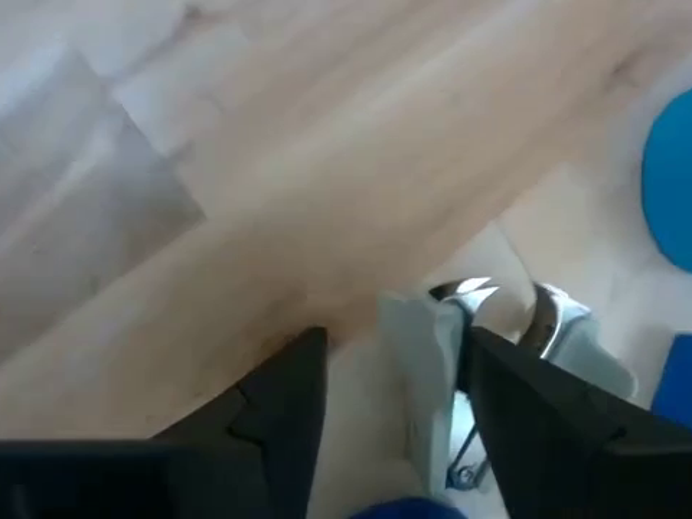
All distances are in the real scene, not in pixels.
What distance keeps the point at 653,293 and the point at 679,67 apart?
0.071 meters

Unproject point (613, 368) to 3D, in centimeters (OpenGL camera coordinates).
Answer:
(7.0, -2.8, -11.9)

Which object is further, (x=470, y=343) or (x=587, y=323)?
(x=587, y=323)

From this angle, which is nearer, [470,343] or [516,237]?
[470,343]

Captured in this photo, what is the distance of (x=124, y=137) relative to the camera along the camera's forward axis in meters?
0.096

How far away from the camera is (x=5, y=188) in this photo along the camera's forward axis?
0.090 metres

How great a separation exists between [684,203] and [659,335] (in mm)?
44

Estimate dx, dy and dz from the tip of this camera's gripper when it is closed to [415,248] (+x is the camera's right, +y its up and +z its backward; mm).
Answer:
(5, 23, -8)

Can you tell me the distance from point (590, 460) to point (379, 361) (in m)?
0.062

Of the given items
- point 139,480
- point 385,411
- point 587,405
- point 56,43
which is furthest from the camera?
point 385,411

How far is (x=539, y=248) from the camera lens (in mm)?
129

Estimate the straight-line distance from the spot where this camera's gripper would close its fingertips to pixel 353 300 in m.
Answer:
0.015

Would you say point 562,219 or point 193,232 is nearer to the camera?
point 193,232

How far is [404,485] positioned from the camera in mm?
120

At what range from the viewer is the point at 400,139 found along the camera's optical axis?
11.4 centimetres

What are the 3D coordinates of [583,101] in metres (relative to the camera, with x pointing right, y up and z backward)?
(0.068, 0.045, -0.131)

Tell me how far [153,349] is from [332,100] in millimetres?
68

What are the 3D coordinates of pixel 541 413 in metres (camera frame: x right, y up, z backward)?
(0.030, -0.024, -0.070)

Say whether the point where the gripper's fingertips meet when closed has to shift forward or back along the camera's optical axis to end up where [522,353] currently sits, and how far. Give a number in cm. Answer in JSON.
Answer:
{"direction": "back", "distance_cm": 2.1}

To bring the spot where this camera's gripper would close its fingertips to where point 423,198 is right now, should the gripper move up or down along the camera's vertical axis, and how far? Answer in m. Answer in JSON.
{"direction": "up", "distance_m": 0.035}

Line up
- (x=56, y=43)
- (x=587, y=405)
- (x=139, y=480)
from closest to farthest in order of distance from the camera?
(x=139, y=480), (x=587, y=405), (x=56, y=43)

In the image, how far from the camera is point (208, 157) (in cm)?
10.1

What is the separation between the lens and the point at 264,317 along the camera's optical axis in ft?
0.350

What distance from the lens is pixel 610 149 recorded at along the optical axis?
13.5 centimetres

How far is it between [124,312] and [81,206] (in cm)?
2.3

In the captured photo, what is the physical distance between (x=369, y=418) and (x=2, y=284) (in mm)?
84

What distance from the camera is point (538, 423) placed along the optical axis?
7.1 centimetres
